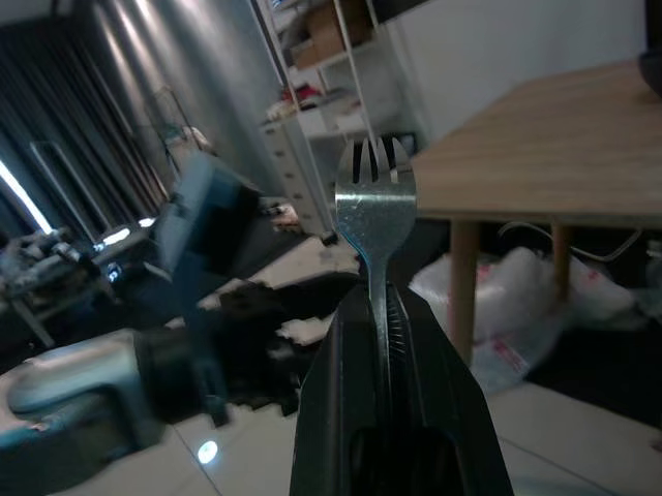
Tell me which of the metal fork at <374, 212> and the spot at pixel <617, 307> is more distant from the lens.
the spot at pixel <617, 307>
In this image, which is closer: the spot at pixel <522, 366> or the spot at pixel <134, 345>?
the spot at pixel <134, 345>
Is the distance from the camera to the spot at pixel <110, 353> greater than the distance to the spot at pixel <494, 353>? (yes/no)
no
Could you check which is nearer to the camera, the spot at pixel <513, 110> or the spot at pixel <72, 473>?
the spot at pixel <72, 473>
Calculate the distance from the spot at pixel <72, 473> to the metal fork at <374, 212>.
approx. 20.5 cm
